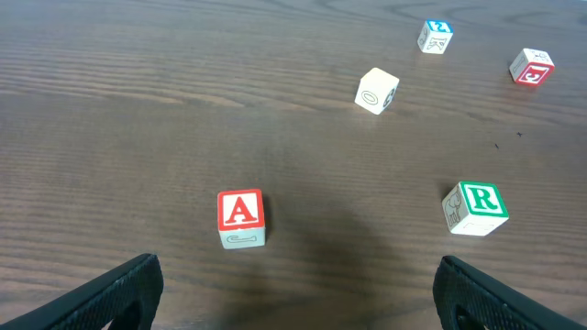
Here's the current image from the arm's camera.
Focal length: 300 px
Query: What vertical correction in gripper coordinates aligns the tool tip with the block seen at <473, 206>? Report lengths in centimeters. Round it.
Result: Move 5 cm down.
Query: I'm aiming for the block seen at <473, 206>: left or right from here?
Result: The block seen at <473, 206>? right.
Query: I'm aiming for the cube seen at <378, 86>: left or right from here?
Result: The cube seen at <378, 86>? right.
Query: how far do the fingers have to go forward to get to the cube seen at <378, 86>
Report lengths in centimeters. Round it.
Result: 22 cm along the approach axis.
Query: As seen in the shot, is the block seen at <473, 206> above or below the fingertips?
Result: The block seen at <473, 206> appears above the fingertips in the shot.
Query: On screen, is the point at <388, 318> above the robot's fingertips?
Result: No.
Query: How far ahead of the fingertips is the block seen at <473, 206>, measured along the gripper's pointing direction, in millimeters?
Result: It's 108 mm.
